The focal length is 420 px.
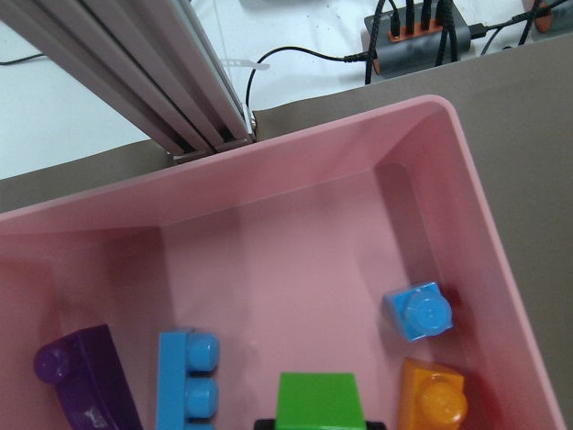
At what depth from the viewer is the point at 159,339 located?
30.3 centimetres

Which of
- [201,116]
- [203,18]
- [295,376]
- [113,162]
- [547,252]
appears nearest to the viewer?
[295,376]

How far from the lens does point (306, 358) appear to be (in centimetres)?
32.1

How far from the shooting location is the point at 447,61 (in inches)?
15.54

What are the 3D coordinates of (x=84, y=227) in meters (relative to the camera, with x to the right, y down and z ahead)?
(-0.147, 0.009, 0.309)

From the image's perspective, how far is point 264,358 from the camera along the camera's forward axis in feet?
1.065

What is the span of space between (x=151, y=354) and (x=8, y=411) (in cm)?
9.8

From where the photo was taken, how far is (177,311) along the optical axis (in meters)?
0.337

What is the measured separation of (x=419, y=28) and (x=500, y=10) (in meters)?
0.105

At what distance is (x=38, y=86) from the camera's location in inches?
20.18

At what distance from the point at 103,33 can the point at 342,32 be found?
35.2 centimetres

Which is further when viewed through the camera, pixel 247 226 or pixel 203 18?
pixel 203 18

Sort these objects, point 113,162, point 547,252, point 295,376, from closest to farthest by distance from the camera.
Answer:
point 295,376 < point 547,252 < point 113,162

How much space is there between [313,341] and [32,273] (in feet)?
0.740

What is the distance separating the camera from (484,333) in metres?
0.268

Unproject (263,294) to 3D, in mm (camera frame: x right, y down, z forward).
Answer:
(-18, 62, 332)

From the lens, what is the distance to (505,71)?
339mm

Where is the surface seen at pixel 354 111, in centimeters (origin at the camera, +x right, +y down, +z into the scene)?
(5.5, -8.5, 34.7)

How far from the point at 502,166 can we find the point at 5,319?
0.383 m

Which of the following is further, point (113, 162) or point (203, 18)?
point (203, 18)

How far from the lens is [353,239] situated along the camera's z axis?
33.1cm

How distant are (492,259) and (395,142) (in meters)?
0.103

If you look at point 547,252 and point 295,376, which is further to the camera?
point 547,252
